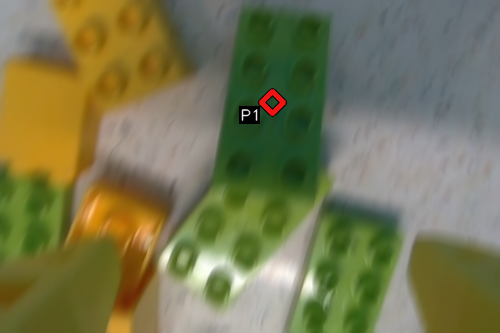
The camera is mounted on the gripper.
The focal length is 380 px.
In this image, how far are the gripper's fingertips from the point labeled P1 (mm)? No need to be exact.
47 mm
